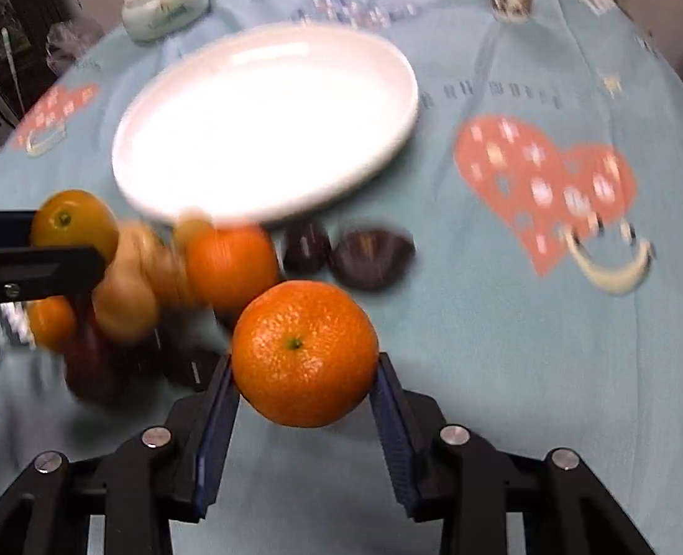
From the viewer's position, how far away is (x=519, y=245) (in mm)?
224

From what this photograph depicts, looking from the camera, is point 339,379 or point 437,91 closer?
point 339,379

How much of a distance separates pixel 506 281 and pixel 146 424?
22.6 centimetres

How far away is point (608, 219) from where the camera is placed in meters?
0.224

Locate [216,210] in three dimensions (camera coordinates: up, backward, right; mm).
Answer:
(46, -253, -86)

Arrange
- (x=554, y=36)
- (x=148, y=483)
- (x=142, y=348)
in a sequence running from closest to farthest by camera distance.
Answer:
1. (x=148, y=483)
2. (x=142, y=348)
3. (x=554, y=36)

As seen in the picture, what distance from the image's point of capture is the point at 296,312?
106 millimetres

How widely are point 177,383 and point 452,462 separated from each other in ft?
0.516

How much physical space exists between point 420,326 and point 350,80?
225 millimetres

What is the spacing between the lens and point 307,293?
11.2cm

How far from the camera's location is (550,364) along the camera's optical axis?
18.8cm

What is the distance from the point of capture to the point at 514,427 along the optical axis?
0.572 feet

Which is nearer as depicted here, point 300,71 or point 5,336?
point 5,336

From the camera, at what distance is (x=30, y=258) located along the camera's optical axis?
9.7 cm

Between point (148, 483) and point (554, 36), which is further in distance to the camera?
point (554, 36)

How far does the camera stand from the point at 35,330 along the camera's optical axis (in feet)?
0.626

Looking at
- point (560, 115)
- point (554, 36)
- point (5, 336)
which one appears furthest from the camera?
point (554, 36)

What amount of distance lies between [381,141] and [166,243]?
0.548 ft

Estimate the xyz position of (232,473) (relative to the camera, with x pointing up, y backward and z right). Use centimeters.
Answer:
(-10.2, -17.4, -5.5)

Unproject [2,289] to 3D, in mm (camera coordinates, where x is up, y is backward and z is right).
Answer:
(-5, -85, -106)

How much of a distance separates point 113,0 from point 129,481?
1.687 m

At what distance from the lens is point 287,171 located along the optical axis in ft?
0.865

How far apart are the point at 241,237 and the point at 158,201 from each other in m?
0.120
